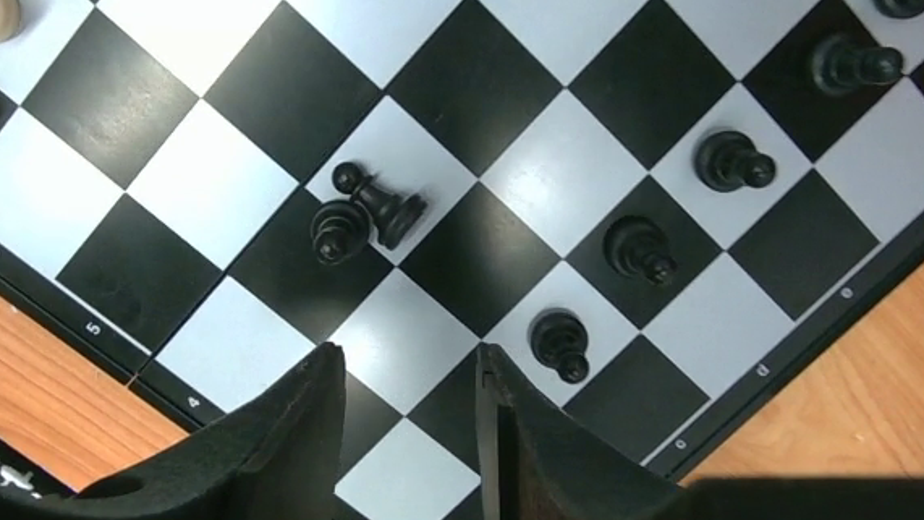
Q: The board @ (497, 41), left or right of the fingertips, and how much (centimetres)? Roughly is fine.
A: right: 2 cm
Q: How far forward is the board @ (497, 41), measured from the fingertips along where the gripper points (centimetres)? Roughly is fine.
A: 7 cm
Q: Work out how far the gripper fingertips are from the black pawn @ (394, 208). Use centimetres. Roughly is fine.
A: 4 cm
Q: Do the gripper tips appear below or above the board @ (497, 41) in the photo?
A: below
